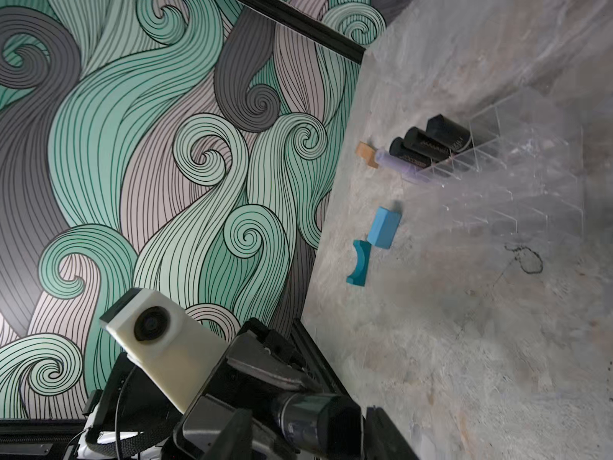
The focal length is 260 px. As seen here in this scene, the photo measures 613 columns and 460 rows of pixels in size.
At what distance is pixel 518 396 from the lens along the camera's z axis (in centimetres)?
21.6

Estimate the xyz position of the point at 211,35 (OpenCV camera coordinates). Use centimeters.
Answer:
(-22.1, -42.1, 59.1)

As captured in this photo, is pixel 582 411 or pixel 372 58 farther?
pixel 372 58

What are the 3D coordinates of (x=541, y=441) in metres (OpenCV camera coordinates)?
(0.178, 0.149, 0.198)

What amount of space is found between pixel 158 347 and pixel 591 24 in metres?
0.40

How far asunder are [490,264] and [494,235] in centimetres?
2.7

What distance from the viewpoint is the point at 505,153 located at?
0.26 m

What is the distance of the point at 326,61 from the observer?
0.68 meters

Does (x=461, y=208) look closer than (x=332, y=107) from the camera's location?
Yes

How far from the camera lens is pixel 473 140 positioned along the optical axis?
293mm

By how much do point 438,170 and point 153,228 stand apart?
57.8 centimetres

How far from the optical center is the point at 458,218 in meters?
0.29

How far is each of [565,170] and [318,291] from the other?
481mm

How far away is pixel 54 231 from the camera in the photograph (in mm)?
526

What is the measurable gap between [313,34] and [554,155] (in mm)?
618

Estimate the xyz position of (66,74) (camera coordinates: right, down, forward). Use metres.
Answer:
(-0.481, -0.290, 0.508)

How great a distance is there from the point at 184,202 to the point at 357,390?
509mm

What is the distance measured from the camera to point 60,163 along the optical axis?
0.52m

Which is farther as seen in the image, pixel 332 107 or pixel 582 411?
pixel 332 107

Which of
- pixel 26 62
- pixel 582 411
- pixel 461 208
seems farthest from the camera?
pixel 26 62

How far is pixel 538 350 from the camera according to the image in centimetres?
20.9

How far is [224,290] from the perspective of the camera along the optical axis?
2.130 ft

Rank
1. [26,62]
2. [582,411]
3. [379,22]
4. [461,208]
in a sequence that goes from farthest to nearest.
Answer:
[379,22] → [26,62] → [461,208] → [582,411]
